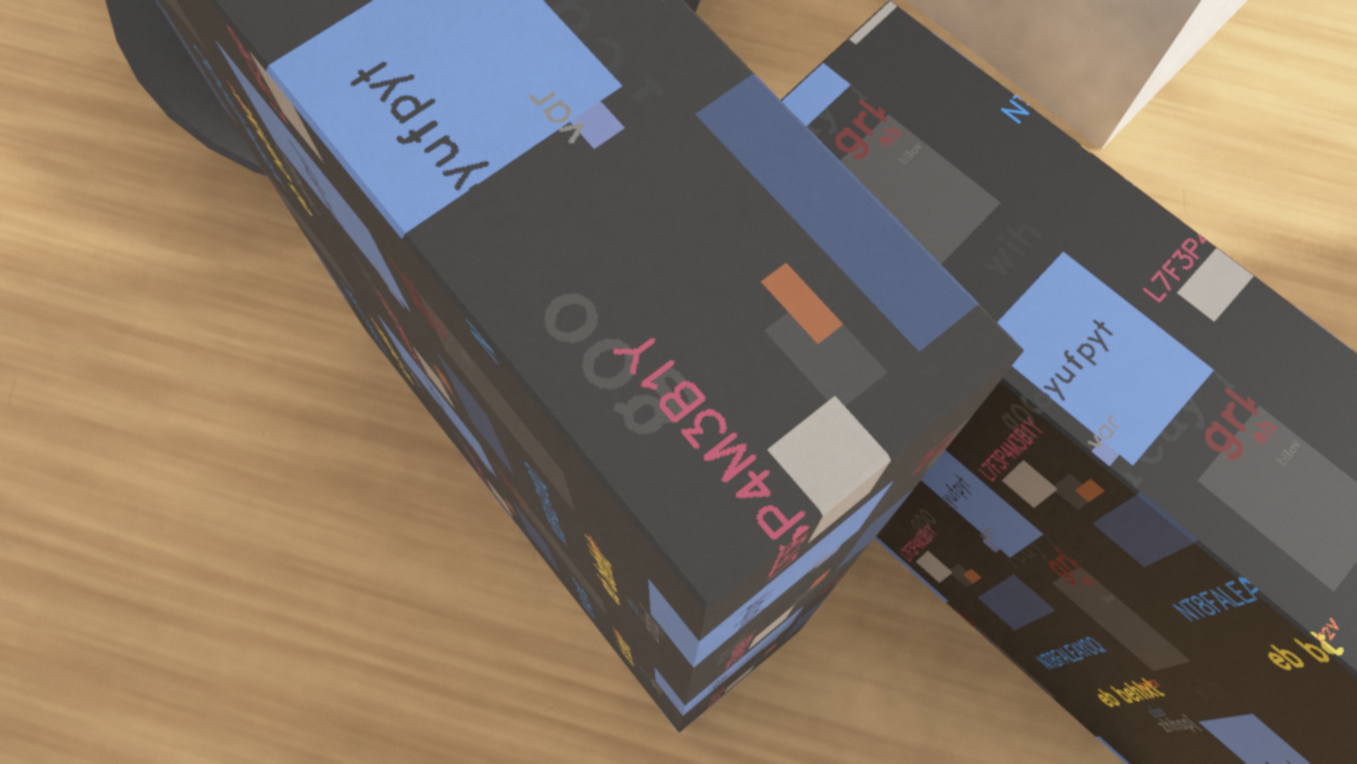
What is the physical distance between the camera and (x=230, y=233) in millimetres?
464

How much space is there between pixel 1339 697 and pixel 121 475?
0.394m

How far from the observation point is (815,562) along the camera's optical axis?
7.94 inches

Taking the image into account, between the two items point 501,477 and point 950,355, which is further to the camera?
point 501,477

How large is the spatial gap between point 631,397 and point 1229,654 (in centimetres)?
20.0

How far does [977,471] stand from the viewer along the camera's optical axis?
31.1 cm

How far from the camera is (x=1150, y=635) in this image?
305 millimetres

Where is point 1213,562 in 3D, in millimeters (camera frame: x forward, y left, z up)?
(253, -117, -39)

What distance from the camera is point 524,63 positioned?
168 millimetres

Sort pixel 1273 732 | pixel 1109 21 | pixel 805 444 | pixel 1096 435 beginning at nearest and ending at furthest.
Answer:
pixel 805 444, pixel 1096 435, pixel 1273 732, pixel 1109 21

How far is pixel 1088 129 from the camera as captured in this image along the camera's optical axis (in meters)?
0.478

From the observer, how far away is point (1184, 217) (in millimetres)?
471

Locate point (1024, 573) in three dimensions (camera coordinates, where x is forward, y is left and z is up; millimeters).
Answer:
(340, -101, -56)

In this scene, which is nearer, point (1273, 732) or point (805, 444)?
point (805, 444)

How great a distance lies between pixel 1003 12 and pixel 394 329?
298mm

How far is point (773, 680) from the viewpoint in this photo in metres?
0.407

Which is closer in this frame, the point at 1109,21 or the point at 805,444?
the point at 805,444

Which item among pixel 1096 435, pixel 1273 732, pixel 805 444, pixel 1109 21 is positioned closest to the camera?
pixel 805 444

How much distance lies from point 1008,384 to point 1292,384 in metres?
0.065

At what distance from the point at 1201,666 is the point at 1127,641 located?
2.5 cm

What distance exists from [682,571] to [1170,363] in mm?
169

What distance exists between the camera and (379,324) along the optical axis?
33.9 centimetres

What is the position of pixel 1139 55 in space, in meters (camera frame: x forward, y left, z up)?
(0.429, -0.171, 0.121)
